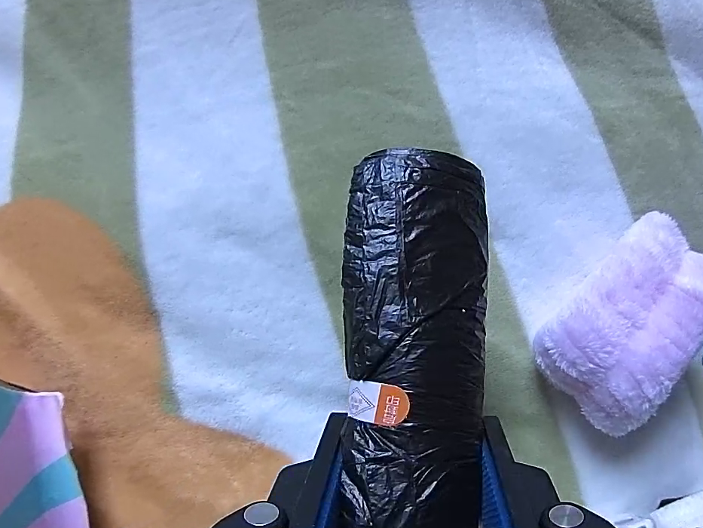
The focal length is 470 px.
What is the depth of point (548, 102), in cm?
16.8
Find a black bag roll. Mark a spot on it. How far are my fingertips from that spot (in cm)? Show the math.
Where the fingertips would meet: pixel (412, 445), depth ≈ 13.1 cm
Black bag roll: pixel (416, 239), depth ≈ 10.3 cm
Ahead = object depth - fingertip depth = 10.3 - 13.1 = -2.8 cm
Right of the fingertips ≈ 0.1 cm
Down from the fingertips ≈ -5.3 cm
Total distance = √(ahead² + right² + down²) = √((-2.8)² + 0.1² + (-5.3)²) = 6.0 cm
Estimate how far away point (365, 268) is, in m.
0.104
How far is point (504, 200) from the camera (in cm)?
16.7
